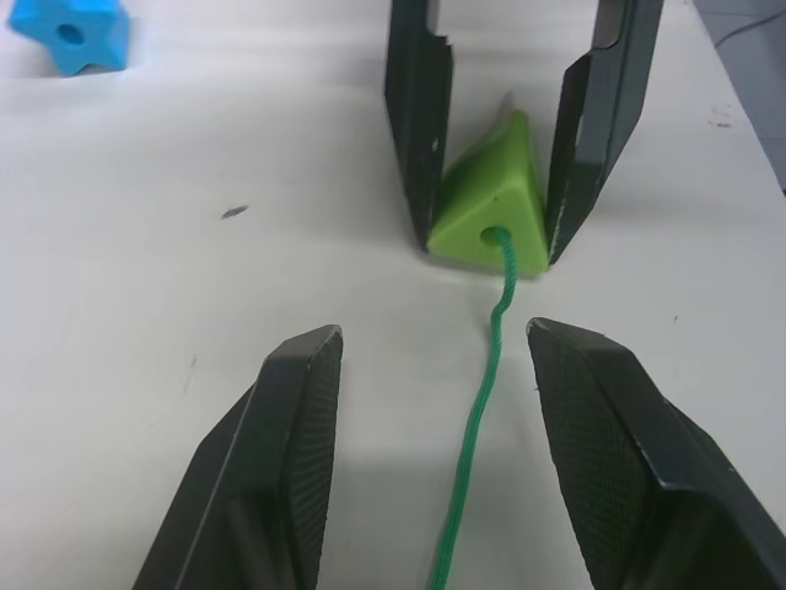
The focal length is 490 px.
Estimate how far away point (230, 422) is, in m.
0.068
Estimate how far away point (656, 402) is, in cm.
6.4
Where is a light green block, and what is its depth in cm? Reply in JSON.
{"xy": [489, 187], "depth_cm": 11.1}
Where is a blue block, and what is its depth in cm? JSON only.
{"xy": [82, 33], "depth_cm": 15.9}
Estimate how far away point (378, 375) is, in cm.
11.5
